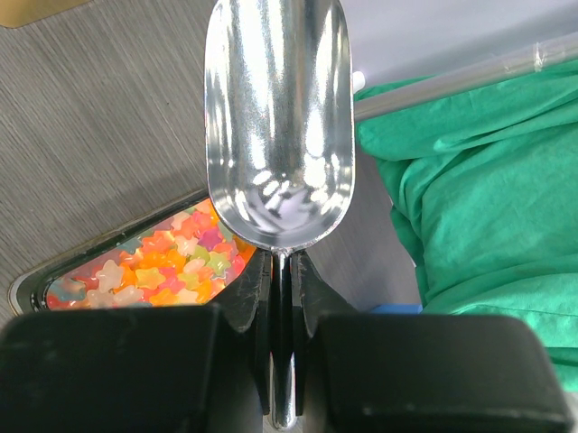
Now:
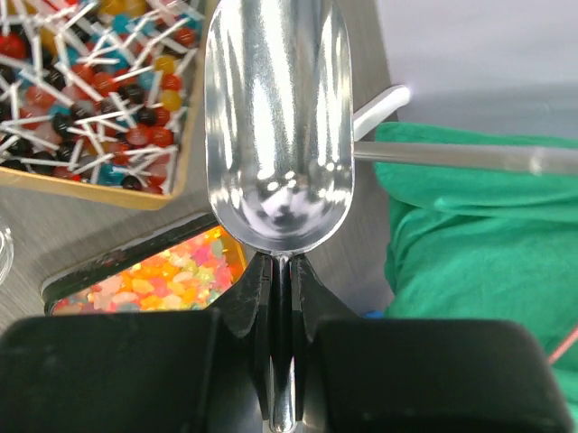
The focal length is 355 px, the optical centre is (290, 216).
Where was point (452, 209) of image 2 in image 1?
[453, 147]
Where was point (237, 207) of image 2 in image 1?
moved
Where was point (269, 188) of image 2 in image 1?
moved
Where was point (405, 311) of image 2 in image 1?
[444, 255]
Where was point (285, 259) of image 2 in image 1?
moved
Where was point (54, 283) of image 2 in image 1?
[35, 273]
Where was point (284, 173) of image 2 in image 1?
moved
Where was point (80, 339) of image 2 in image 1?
on the gripper
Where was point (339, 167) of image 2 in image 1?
moved
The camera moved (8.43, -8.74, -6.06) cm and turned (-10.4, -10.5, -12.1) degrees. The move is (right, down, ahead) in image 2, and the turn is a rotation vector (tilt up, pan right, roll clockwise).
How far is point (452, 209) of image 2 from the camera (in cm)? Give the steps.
Match in image 1: (453, 147)
Lens distortion: small
With the camera's turn undone = (453, 147) rotated by (10.4, 10.5, 12.1) degrees = (571, 115)
Disparity in x = 571 − 452 = 119 px
Pixels from centre = 571 − 290 = 281 px
Depth = (focal length × move right − pixels from centre × move ahead) / disparity = (355 × 8.43 − 281 × (-6.06)) / 119 = (2992.65 − (-1702.86)) / 119 = 4695.51 / 119 = 39.5 cm
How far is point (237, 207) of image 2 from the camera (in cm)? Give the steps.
Match in image 1: it moved, so can't triangulate
Estimated depth ≈ 14.1 cm
